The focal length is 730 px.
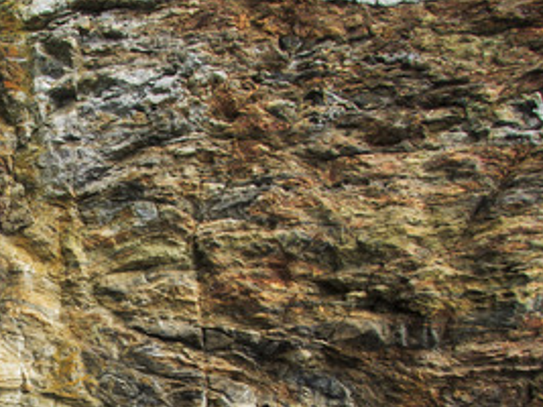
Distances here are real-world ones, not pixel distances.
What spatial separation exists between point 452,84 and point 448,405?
19.3 ft

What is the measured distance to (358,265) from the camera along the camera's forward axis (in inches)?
559

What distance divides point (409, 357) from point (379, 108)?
183 inches

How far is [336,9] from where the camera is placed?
15.6 meters

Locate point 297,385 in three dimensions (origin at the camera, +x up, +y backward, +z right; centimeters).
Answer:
(-328, -1389, 35)

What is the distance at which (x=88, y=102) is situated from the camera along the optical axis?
14.8m

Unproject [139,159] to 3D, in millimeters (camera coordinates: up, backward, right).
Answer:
(895, -14652, -2704)

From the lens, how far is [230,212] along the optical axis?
14.5m

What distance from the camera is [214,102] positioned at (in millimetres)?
15059

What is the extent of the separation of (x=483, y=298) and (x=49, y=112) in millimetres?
8798

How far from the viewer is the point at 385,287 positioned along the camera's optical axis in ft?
46.4

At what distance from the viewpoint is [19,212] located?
14073 mm

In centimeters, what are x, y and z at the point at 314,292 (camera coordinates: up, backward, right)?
(-162, -1418, 65)

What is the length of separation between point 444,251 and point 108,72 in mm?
7247

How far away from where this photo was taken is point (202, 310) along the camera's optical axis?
45.6 ft

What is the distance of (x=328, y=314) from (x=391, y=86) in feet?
15.0

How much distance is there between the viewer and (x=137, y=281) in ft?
46.0

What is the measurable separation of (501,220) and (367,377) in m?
3.59
